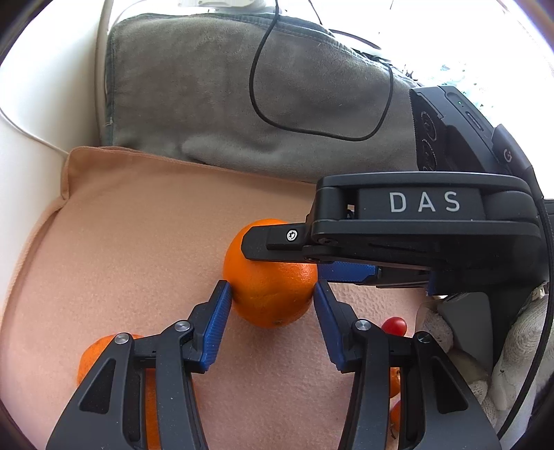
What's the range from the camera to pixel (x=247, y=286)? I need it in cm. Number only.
11.6

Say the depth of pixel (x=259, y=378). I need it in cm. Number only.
12.0

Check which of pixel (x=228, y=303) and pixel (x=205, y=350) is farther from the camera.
pixel (x=228, y=303)

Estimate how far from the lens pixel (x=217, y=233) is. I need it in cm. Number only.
19.3

